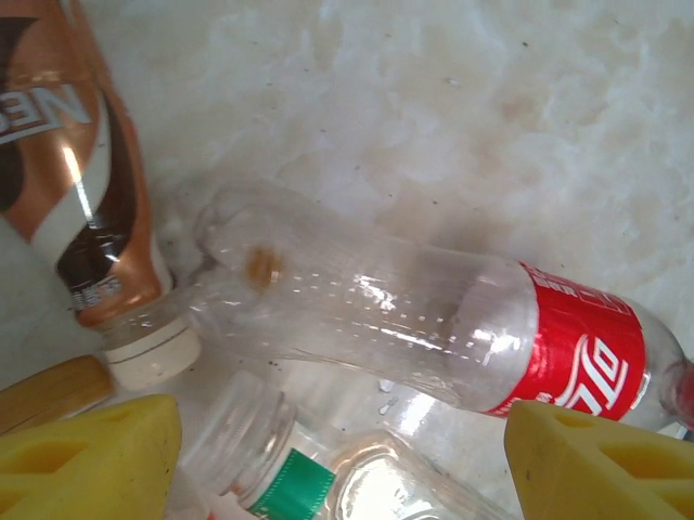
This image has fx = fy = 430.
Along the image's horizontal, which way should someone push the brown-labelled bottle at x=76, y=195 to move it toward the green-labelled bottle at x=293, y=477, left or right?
right
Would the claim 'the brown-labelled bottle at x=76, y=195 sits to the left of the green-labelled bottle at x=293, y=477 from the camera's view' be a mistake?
no
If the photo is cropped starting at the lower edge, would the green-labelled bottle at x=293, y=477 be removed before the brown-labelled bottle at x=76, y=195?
yes
